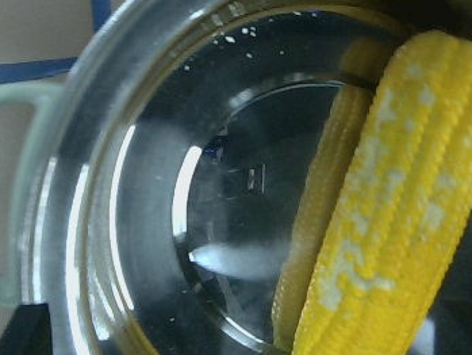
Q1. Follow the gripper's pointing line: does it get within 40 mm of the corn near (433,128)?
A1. No.

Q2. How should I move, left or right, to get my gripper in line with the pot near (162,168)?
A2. Left.

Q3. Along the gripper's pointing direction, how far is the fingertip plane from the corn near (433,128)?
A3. 8.5 cm.

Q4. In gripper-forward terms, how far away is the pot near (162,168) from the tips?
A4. 12.7 cm.

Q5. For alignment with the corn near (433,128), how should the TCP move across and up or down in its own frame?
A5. Right: 8.0 cm, up: 3.4 cm.

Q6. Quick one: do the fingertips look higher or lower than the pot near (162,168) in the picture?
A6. Lower.

